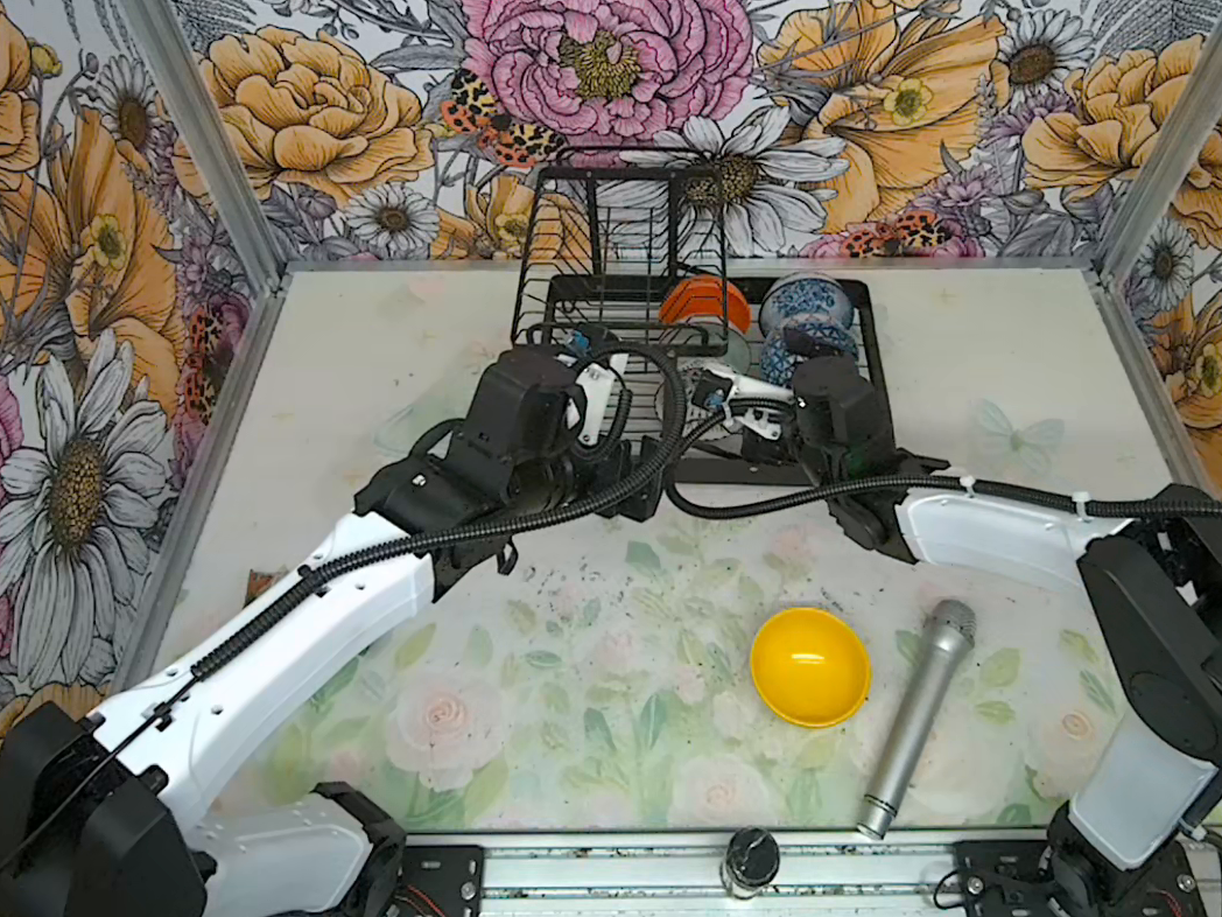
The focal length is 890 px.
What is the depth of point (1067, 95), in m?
1.077
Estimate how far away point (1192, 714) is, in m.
0.482
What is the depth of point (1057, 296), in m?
1.238
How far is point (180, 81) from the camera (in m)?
1.012
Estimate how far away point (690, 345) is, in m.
0.830
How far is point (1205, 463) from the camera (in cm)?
108.3
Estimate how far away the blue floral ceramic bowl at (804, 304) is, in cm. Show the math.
True size: about 11.3 cm
Endpoints: (759, 310), (848, 297)
Apparent size = sqrt((848 - 759)^2 + (310 - 297)^2) = 90 px
Depth = focal length * true size / apparent size = 890 * 11.3 / 90 = 111.7 cm
